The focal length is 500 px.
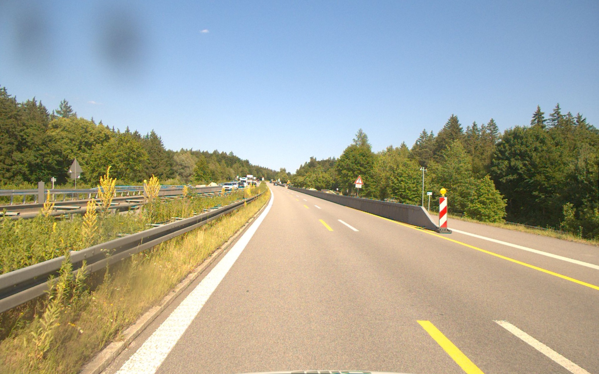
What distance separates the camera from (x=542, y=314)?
609cm

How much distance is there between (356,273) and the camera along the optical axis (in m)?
8.97

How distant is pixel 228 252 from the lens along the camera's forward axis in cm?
1158

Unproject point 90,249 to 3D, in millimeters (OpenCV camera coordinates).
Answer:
(-2546, 742, 6011)

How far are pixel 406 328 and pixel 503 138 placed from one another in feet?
218

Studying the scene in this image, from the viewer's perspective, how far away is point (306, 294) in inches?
284

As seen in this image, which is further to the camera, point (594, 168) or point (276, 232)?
point (594, 168)

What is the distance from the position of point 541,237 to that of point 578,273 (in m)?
7.03

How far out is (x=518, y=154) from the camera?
65.8 meters

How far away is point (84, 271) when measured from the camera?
193 inches

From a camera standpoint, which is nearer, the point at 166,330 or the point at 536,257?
the point at 166,330

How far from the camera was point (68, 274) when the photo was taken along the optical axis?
16.0 ft

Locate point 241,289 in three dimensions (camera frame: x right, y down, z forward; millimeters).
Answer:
(-951, 1507, 7568)

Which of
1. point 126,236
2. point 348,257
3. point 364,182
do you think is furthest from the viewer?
point 364,182

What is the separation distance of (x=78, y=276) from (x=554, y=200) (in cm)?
5691

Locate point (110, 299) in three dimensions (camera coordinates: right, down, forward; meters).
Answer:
(-2.17, 1.23, 5.66)

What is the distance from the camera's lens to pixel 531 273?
911cm

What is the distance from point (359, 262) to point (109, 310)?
233 inches

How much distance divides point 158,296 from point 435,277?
4.75m

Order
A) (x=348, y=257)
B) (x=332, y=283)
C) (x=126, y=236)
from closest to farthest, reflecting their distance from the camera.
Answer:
(x=126, y=236), (x=332, y=283), (x=348, y=257)

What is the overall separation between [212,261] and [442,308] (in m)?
5.04

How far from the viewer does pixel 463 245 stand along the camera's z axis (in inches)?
530

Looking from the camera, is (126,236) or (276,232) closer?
(126,236)
